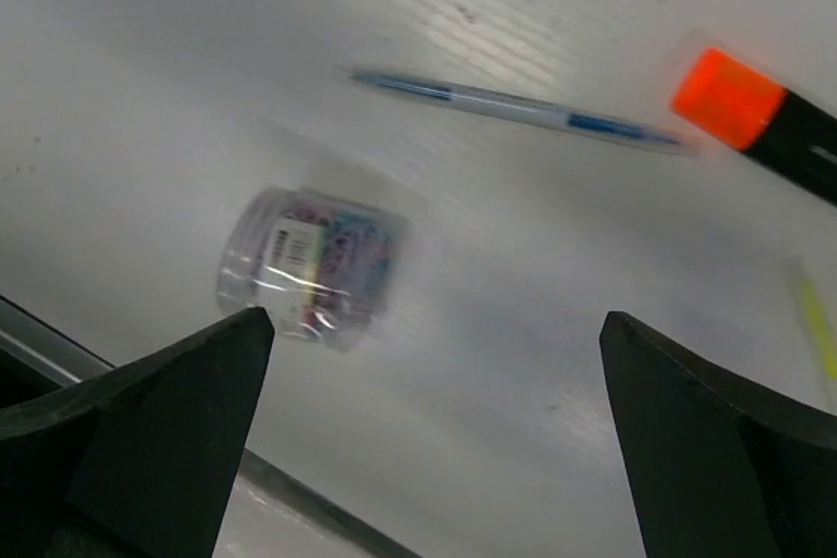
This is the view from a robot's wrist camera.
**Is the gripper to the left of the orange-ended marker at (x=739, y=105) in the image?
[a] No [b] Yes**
b

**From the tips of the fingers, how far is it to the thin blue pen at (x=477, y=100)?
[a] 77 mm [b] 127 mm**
b

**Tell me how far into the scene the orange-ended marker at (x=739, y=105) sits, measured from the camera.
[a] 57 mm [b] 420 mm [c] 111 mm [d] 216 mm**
d

